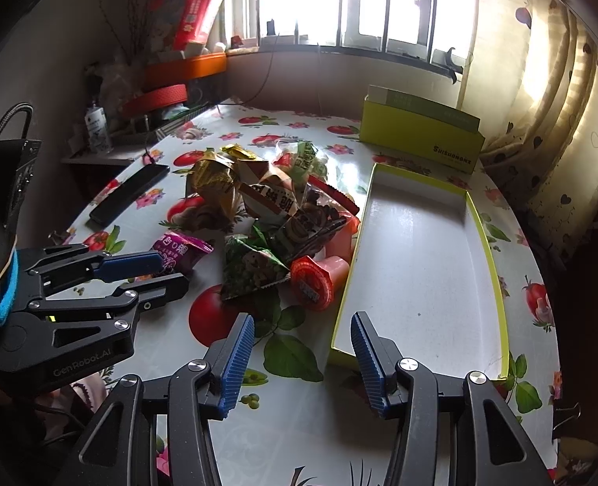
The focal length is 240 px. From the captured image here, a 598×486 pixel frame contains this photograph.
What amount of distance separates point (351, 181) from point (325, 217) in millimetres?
160

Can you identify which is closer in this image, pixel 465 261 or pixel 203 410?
pixel 203 410

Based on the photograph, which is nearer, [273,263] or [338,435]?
[338,435]

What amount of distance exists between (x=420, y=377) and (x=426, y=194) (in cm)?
32.1

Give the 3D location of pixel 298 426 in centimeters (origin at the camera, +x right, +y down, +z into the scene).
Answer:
(-0.1, 12.7, 13.3)

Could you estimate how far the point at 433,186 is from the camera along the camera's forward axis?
313 millimetres

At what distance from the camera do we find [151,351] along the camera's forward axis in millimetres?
166

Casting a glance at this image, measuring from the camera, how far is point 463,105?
17.96 inches

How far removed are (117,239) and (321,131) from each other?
467 mm

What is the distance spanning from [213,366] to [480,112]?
0.73 meters

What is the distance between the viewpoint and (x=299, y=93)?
2.288ft

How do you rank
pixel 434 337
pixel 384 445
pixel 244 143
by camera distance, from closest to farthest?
pixel 384 445 → pixel 434 337 → pixel 244 143

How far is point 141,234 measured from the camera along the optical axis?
0.881ft

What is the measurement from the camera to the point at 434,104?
1.198 feet

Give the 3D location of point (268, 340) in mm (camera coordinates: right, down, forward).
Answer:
(-25, 78, 182)

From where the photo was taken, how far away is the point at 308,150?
31.2cm

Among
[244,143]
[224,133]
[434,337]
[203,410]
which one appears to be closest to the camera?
[203,410]

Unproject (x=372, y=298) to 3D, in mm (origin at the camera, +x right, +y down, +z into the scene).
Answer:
(66, 49, 207)

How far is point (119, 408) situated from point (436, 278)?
10.51 inches

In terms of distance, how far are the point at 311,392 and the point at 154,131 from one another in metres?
0.65

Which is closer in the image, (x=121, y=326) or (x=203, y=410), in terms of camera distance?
(x=203, y=410)

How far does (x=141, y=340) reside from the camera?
0.562 ft

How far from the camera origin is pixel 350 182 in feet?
1.16
